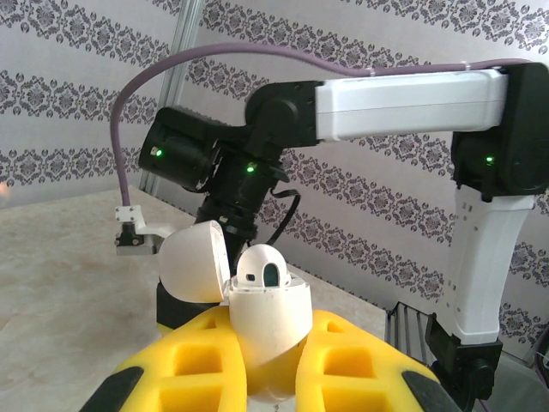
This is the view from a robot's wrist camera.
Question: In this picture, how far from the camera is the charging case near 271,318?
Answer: 7.4 cm

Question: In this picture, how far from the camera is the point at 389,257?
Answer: 77.7 cm

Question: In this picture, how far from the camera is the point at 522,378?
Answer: 66.6 cm

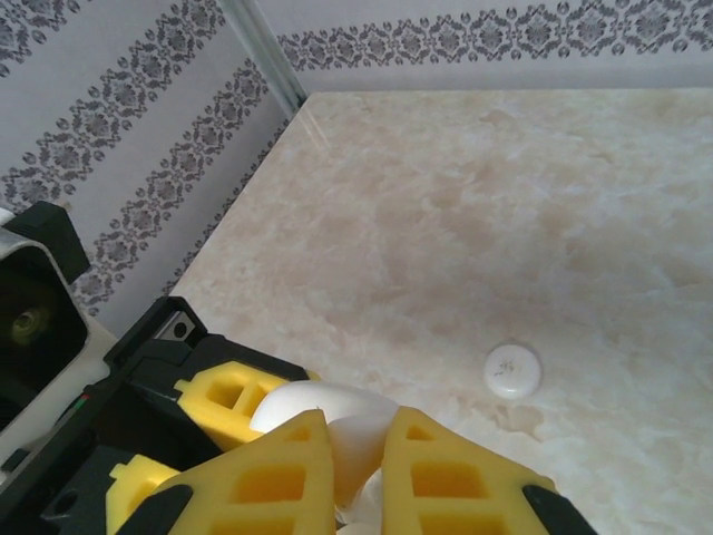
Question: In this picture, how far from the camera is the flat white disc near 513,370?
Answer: 38.5 cm

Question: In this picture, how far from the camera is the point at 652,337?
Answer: 37.3 cm

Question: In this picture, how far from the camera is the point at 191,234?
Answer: 74.6 cm

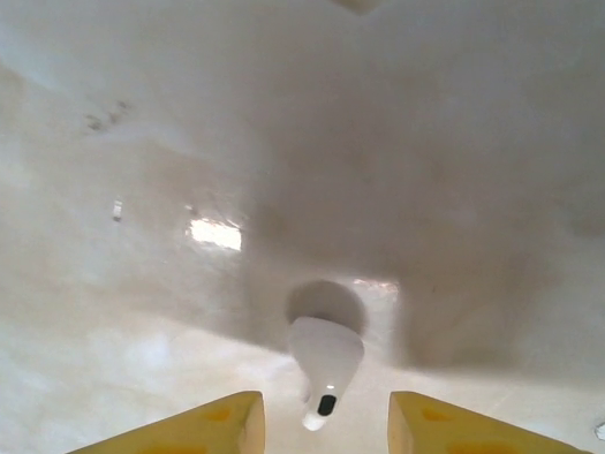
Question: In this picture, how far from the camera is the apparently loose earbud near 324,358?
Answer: 10.1 cm

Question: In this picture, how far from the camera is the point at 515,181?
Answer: 7.8 cm

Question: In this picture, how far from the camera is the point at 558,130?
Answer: 7.3 cm

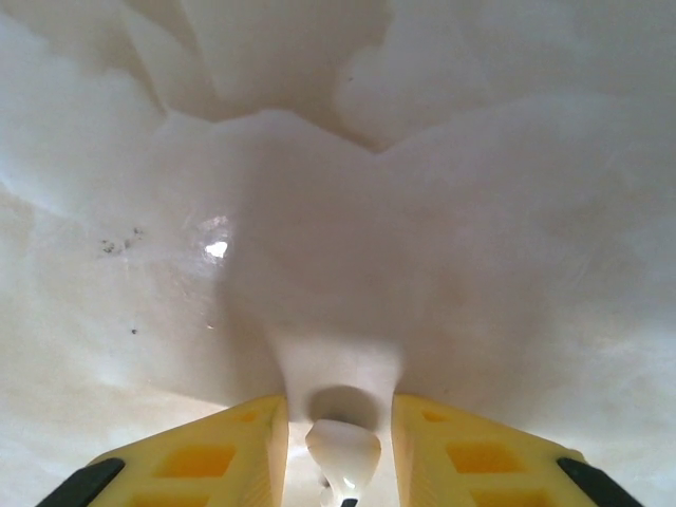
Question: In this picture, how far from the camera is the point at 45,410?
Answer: 10.3 cm

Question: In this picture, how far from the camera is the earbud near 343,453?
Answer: 8.7 cm

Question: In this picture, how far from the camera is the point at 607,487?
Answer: 5.6 cm

